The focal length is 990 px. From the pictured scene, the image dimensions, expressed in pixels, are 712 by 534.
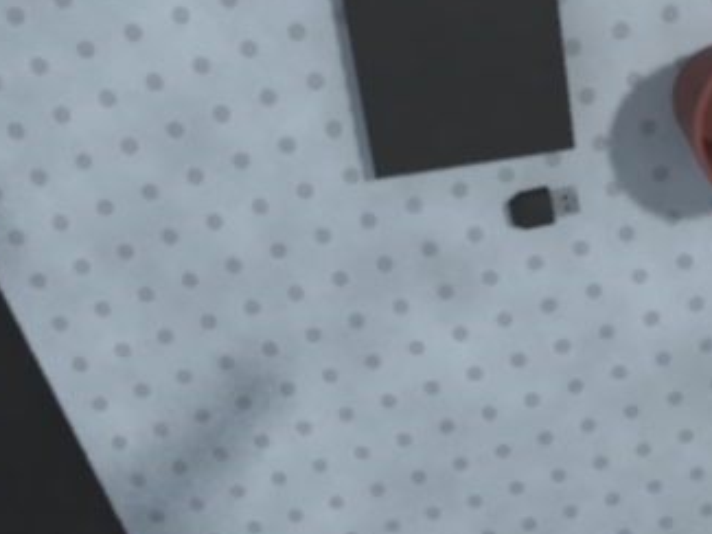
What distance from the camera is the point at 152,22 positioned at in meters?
0.437

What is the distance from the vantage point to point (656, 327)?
45.9 centimetres

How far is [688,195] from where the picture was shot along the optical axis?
43.9 centimetres

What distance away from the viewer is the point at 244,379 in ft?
1.591

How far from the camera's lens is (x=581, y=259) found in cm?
45.2

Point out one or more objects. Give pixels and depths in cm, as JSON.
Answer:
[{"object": "USB stick", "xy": [542, 206], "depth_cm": 43.6}]

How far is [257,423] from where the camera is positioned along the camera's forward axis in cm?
49.1
